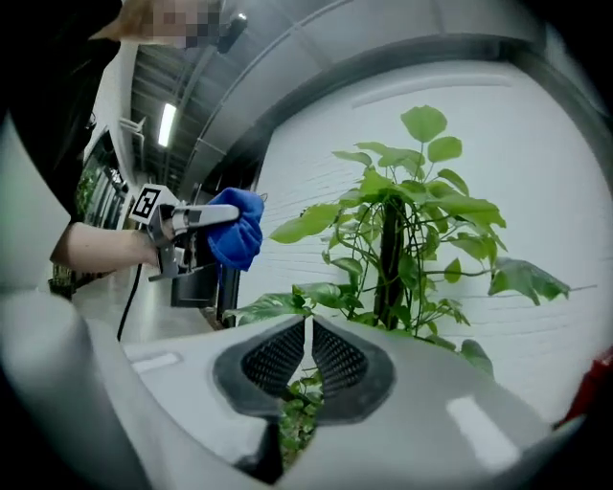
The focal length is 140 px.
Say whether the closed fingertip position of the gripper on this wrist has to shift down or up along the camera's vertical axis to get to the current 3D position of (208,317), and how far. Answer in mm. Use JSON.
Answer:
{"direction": "down", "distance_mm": 1313}

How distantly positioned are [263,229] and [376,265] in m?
1.280

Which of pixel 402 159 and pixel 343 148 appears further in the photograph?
pixel 343 148

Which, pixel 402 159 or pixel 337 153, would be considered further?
pixel 337 153

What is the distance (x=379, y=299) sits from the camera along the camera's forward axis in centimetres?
39.3

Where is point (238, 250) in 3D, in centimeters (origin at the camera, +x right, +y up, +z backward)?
(-10.7, -1.0, -20.7)

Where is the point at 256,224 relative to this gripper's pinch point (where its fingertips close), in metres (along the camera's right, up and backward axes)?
(-0.075, 0.083, -0.113)

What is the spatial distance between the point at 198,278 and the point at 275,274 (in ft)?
8.052

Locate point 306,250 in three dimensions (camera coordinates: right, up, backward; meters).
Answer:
(-0.007, -0.050, -1.074)

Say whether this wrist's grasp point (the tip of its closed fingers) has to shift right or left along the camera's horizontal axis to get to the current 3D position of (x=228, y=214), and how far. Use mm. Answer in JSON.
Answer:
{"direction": "left", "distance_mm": 114}

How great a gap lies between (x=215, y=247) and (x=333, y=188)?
0.995 meters

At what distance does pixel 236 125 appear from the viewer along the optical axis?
1.697m

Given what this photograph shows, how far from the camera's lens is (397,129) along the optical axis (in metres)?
0.781

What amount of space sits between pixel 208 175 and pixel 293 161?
284.6 cm

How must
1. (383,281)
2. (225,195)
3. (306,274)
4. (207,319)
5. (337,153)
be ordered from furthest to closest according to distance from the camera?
1. (207,319)
2. (306,274)
3. (337,153)
4. (383,281)
5. (225,195)

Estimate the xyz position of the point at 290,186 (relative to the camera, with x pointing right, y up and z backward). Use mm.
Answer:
(-169, 566, -1352)

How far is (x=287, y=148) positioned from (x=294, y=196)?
0.782m

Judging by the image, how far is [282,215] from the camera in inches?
52.70

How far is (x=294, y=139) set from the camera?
5.022 ft

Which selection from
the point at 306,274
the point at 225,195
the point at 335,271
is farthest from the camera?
the point at 306,274

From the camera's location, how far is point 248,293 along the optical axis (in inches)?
56.10

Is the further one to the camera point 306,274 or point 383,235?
point 306,274

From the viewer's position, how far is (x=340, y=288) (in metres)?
0.374

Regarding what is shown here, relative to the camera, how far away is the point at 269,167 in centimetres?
172.1

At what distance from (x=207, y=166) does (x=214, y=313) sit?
122.93 inches

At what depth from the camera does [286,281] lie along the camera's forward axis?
1.135 m

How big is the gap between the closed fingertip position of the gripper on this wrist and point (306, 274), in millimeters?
938
